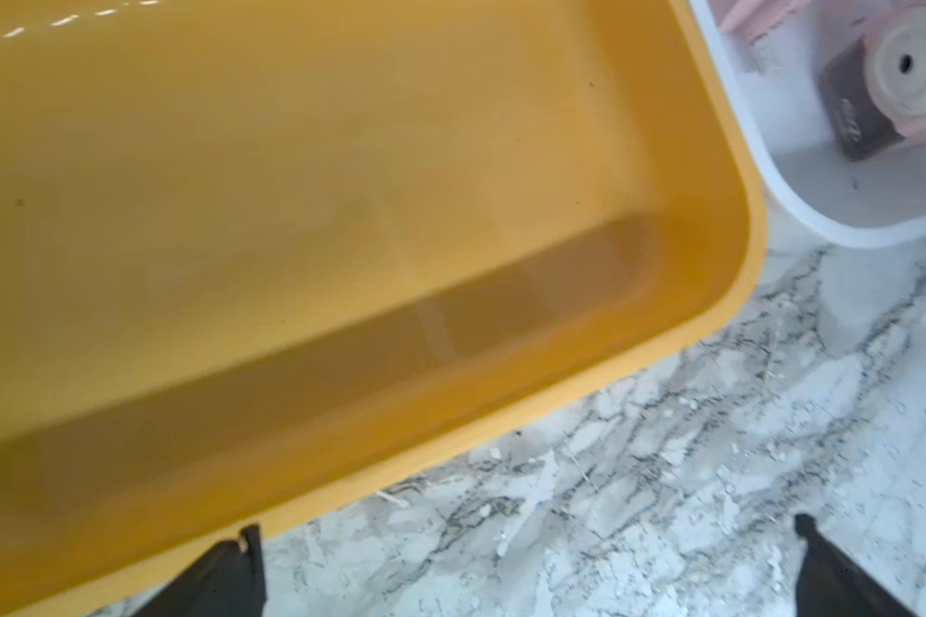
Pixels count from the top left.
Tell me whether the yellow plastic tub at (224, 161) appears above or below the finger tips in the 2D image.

Above.

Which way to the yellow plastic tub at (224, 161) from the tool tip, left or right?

Left.

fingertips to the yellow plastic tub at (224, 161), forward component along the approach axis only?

Roughly 0.187 m.

